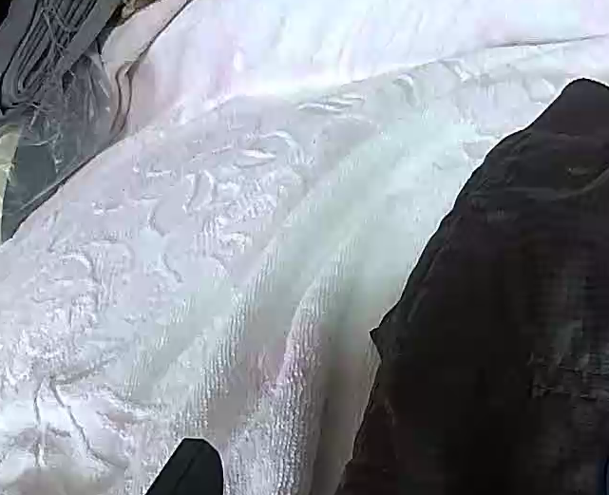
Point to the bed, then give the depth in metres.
(224, 228), 0.299 m

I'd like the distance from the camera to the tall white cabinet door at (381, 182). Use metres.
This image doesn't seem to have a tall white cabinet door in it.

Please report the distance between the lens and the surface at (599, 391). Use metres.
In this image, the depth of the surface at (599, 391) is roughly 0.114 m.

